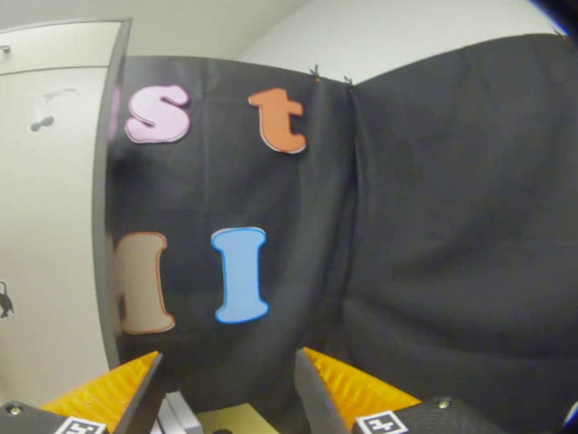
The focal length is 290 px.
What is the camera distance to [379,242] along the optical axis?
33.45 inches

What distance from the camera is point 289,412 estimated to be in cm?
85.4

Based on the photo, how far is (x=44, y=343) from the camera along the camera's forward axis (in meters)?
0.217

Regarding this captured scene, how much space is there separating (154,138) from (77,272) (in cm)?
51.8

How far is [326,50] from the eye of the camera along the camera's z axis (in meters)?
1.292

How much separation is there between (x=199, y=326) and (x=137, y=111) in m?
0.693

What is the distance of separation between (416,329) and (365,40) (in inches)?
53.47

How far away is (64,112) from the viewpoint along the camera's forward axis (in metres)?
0.260

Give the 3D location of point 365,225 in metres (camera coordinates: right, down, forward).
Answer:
(0.249, 0.028, 0.900)

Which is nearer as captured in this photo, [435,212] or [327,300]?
[435,212]

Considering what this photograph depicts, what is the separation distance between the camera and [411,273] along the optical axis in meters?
0.752

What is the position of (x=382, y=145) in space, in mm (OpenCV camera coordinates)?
(323, -269, 898)

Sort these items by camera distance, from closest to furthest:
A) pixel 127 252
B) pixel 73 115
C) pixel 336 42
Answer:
1. pixel 73 115
2. pixel 127 252
3. pixel 336 42

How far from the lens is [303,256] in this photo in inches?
32.77

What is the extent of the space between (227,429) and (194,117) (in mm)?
1036

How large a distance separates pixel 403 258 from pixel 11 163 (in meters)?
0.894

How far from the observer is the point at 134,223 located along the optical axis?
613mm

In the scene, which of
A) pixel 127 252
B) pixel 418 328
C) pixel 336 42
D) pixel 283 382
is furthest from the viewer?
pixel 336 42

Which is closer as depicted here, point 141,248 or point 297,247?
point 141,248

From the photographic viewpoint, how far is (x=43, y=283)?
0.754 ft

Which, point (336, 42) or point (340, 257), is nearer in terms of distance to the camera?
point (340, 257)

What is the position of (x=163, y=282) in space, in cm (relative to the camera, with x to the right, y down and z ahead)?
(-31.0, 18.7, 63.9)

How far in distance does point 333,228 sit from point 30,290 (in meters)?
0.791
